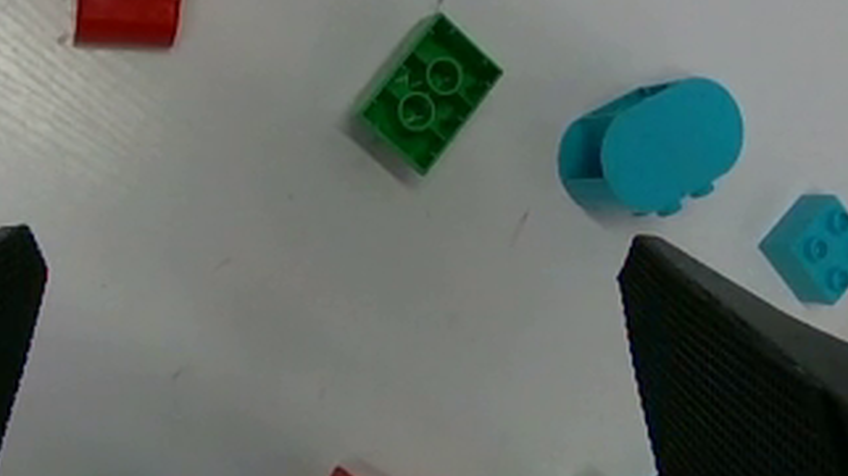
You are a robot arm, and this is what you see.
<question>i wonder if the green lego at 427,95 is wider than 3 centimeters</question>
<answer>yes</answer>
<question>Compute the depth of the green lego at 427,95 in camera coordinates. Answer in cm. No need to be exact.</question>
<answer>The green lego at 427,95 sits 35 centimeters from the camera.</answer>
